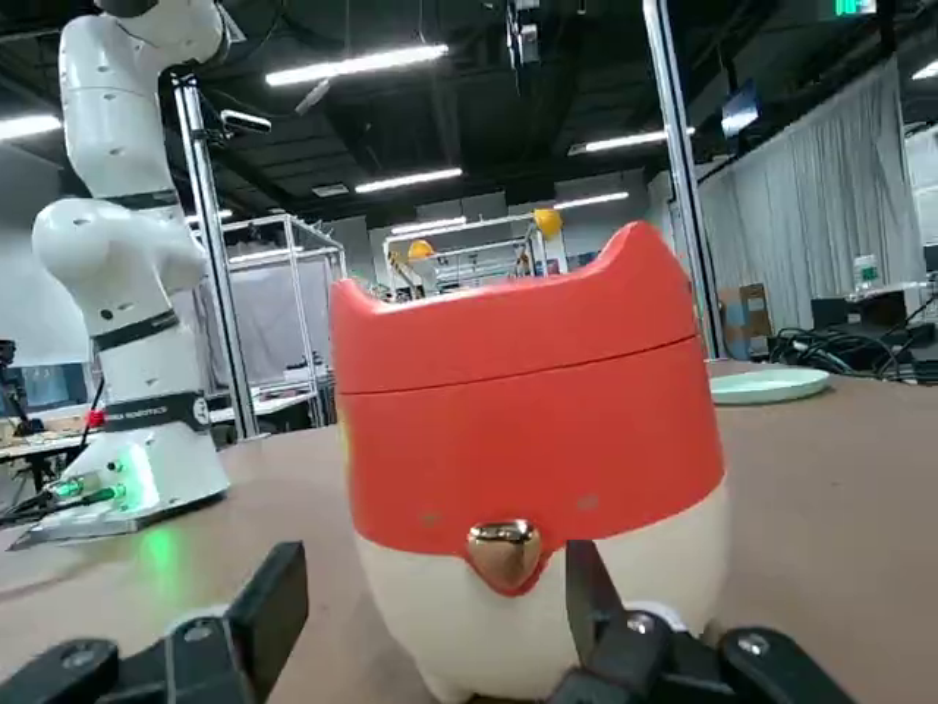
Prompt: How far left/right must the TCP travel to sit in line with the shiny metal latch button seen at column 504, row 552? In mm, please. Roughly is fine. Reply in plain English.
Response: About 20 mm to the right, I think.

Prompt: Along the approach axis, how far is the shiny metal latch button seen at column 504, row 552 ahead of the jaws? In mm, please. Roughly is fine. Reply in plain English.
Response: About 33 mm.

